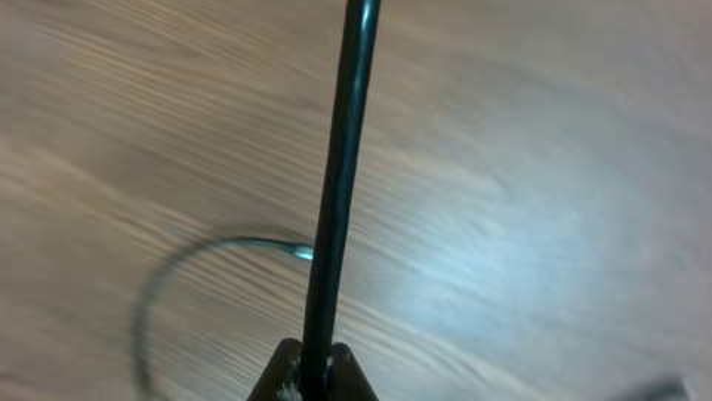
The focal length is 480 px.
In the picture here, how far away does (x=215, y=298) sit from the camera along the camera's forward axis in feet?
1.16

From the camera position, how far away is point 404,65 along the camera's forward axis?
36.9 centimetres

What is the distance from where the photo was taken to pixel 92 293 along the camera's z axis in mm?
353

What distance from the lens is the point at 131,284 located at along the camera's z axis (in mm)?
354

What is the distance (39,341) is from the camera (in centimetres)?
34.9

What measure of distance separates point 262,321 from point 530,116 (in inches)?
9.87

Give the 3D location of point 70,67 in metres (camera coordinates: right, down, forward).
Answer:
(-0.229, -0.107, 0.366)

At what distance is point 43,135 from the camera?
36.1 centimetres

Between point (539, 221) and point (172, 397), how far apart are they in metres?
0.30

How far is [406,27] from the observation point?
372mm

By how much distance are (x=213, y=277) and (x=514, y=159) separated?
0.24m

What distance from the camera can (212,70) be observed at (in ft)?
1.21

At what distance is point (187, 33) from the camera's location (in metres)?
0.37

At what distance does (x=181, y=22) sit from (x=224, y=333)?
24.4cm

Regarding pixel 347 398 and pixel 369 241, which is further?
pixel 369 241

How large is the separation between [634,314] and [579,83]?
172mm

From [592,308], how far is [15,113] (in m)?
0.47

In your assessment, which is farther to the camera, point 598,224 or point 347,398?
point 598,224

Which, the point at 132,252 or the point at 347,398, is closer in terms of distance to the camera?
the point at 347,398

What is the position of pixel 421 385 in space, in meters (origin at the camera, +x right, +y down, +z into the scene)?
(0.046, 0.133, 0.350)

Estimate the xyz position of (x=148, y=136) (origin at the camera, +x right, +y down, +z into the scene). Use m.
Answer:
(-0.162, -0.050, 0.362)
